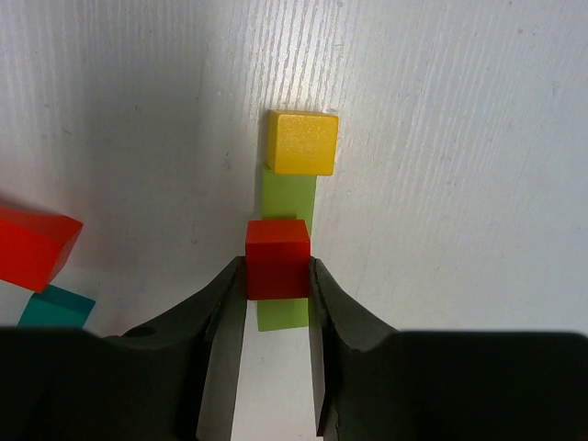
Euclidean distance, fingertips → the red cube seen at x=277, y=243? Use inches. Distance is 0.4in.
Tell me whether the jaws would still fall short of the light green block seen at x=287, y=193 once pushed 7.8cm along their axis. nope
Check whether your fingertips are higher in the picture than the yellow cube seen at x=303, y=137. Nope.
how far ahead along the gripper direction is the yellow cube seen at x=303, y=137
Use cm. The yellow cube seen at x=303, y=137 is 3.7cm ahead.
